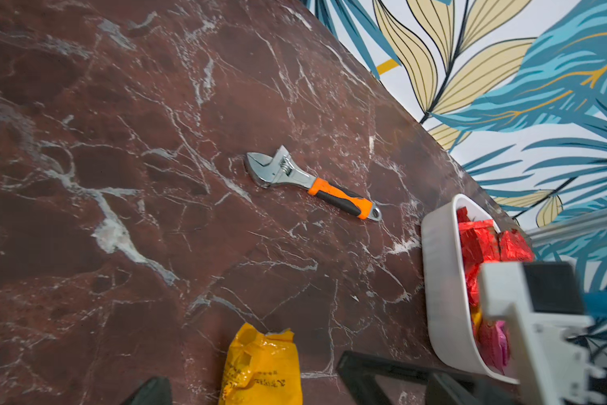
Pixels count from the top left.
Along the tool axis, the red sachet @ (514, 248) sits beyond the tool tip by 28cm.
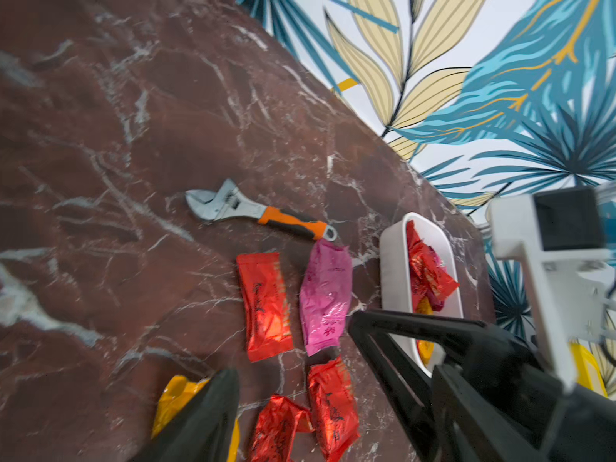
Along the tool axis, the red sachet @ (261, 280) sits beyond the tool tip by 18cm.
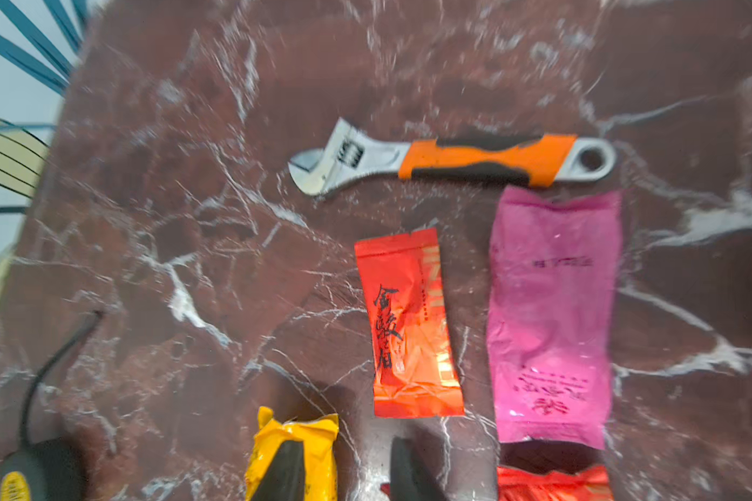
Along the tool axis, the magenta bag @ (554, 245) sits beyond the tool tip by 10cm.
